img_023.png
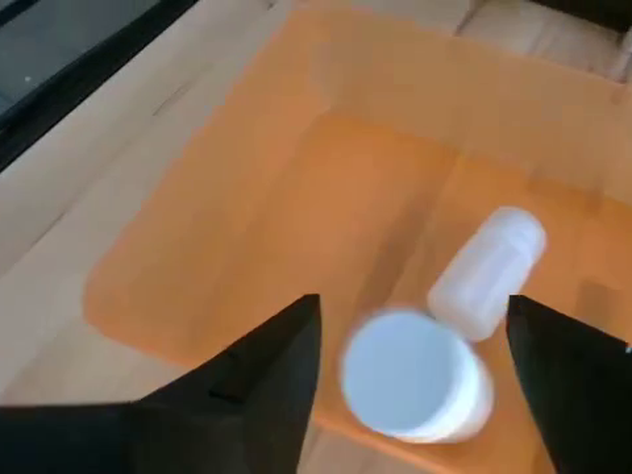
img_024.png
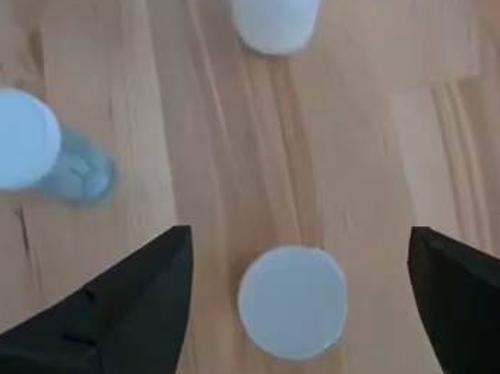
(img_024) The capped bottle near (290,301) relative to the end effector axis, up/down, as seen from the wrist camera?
0.5 inches down
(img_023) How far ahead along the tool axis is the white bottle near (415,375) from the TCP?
0.3 inches
